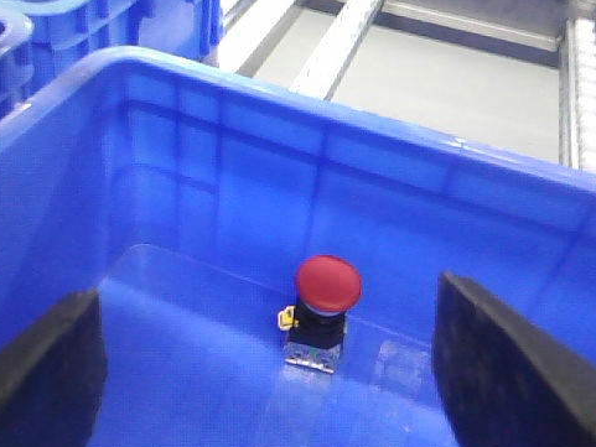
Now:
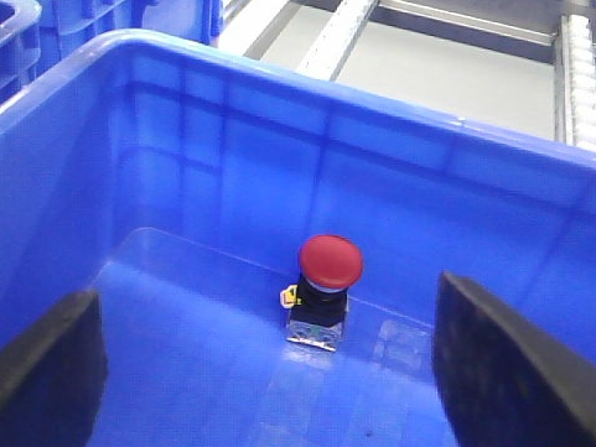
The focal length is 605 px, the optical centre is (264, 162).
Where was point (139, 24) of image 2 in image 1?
[135, 36]
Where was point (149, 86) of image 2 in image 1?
[143, 104]
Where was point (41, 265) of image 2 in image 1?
[33, 288]
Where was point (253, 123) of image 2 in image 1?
[249, 142]
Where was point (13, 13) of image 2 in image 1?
[4, 30]
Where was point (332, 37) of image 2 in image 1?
[333, 44]
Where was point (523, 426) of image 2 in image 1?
on the gripper
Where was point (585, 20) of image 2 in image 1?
[591, 25]
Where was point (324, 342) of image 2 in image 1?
[322, 364]
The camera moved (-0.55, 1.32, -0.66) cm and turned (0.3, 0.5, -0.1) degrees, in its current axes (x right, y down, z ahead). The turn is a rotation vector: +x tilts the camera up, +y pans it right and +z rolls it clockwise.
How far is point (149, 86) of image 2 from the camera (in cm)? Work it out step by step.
Same point in image 1: (143, 104)
Lens distortion: small
Without the rotation = (143, 104) rotated by (-0.3, -0.5, 0.1) degrees = (138, 107)
Shift in y = 107 - 86 = 21 px
Pixels from centre = 107 - 162 = -55 px
Depth = (focal length · move down - pixels from centre · move ahead) / shift = (605 · 1.32 - (-55) · (-0.66)) / 21 = (798.6 - 36.3) / 21 = 762.3 / 21 = 36.3 cm
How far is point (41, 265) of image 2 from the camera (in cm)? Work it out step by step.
Same point in image 1: (33, 288)
Lens distortion: small
Without the rotation = (33, 288) rotated by (-0.3, -0.5, 0.1) degrees = (26, 291)
Shift in y = 291 - 265 = 26 px
Pixels from centre = 291 - 162 = 129 px
Depth = (focal length · move down - pixels from centre · move ahead) / shift = (605 · 1.32 - 129 · (-0.66)) / 26 = (798.6 - (-85.14)) / 26 = 883.74 / 26 = 34.0 cm
